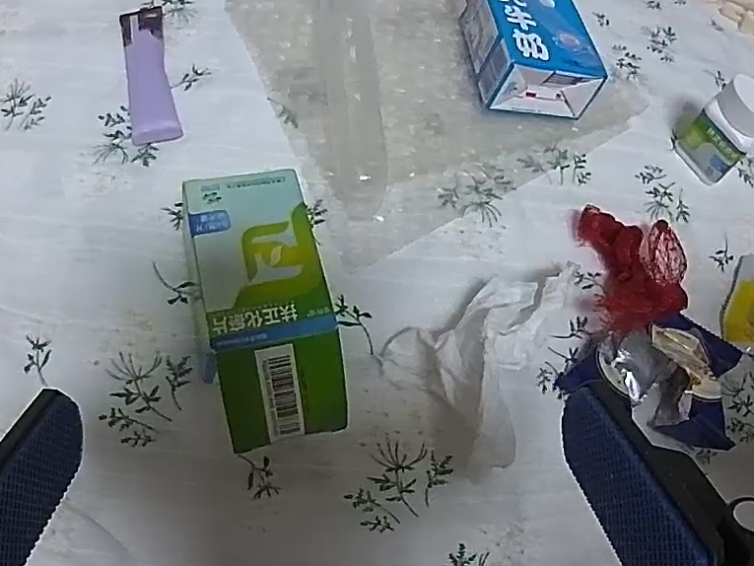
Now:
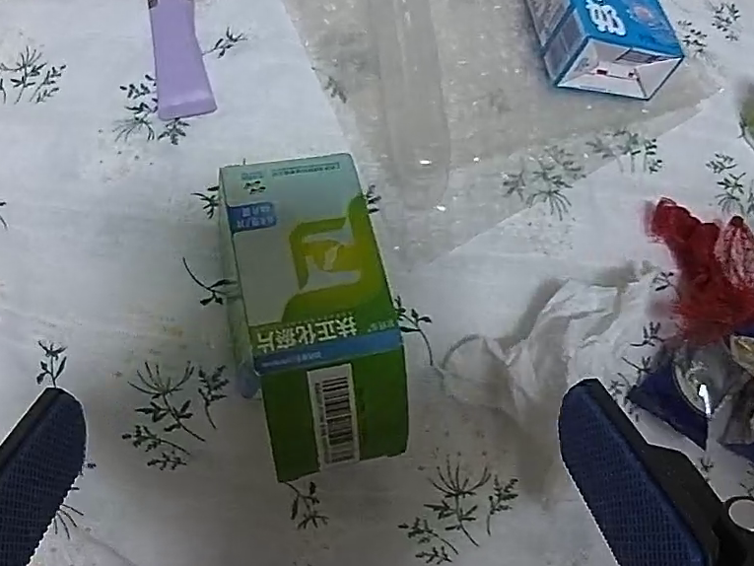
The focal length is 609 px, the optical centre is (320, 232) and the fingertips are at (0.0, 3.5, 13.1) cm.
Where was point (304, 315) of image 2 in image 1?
[253, 303]
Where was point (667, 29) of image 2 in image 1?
[592, 53]
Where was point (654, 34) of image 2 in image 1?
[578, 58]
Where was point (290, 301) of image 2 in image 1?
[240, 291]
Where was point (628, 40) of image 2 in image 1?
[552, 65]
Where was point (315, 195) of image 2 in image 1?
[264, 204]
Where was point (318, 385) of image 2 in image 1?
[265, 363]
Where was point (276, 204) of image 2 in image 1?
[230, 211]
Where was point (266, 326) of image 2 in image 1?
[220, 312]
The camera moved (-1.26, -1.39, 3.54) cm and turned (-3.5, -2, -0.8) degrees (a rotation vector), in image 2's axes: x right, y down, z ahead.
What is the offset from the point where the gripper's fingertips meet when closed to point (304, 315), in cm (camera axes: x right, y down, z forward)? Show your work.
In image 1: (253, 303)
Lens distortion: small
With the camera's turn undone = (253, 303) rotated by (3.5, 2, 0.8) degrees = (274, 265)
Disparity in y = 265 - 315 = -50 px
Pixels from centre = 265 - 232 = 33 px
Depth = (focal length × move down - pixels from centre × move ahead) / disparity = (609 × (-1.39) - 33 × 3.54) / (-50) = (-846.51 - 116.82) / (-50) = -963.33 / (-50) = 19.3 cm
Right of the camera = (x - centre x) × depth / focal length = (304 - 320) × 19.3 / 609 = -0.5 cm
Down from the camera = (y - centre y) × depth / focal length = (315 - 232) × 19.3 / 609 = 2.6 cm
From the fingertips = (right, down, depth) - fingertips = (-0.5, 2.6, 19.3) - (0.0, 3.5, 13.1) = (-0.5, -0.9, 6.2) cm
If I closed now, would that point be between the fingertips? no
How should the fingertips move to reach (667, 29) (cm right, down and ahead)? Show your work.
In image 1: (592, 53)
Lens distortion: too large to triangulate
Depth ≈ 26.6 cm
Right of the camera ≈ 18.1 cm
Down from the camera ≈ -10.6 cm
From the fingertips = (right, down, depth) - fingertips = (18.1, -10.6, 26.6) - (0.0, 3.5, 13.1) = (18.1, -14.1, 13.5) cm
If I closed now, would that point be between the fingertips? no
